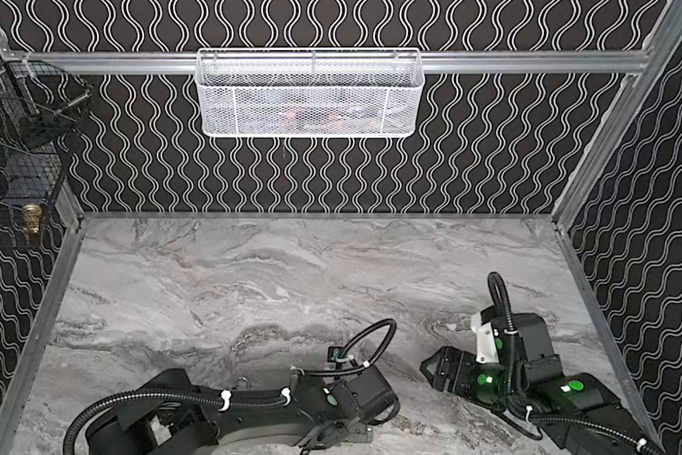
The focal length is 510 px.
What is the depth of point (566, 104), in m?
1.03
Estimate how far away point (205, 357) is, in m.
0.99
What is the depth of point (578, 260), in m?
1.20
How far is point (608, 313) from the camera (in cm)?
108.5
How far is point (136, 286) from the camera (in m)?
1.10
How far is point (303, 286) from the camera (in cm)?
109.5
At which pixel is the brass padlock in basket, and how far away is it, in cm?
(32, 212), 82.8 cm
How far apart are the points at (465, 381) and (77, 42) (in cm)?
88.8
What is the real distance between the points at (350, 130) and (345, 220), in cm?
32.3
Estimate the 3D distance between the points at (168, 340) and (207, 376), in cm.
11.4
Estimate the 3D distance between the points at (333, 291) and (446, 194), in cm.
38.3
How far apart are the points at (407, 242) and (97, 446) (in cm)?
85.5
